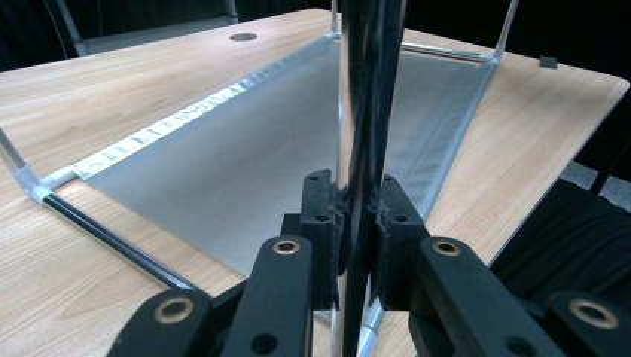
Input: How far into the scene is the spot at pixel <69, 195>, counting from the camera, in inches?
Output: approximately 9.8 inches
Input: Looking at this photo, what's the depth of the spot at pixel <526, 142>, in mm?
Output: approximately 304 millimeters
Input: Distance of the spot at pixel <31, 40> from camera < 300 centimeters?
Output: yes
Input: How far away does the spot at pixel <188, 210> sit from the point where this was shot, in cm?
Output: approximately 23.6 centimeters
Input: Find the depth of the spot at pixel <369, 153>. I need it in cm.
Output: approximately 7.9 centimeters
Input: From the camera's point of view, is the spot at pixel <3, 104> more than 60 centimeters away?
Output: no
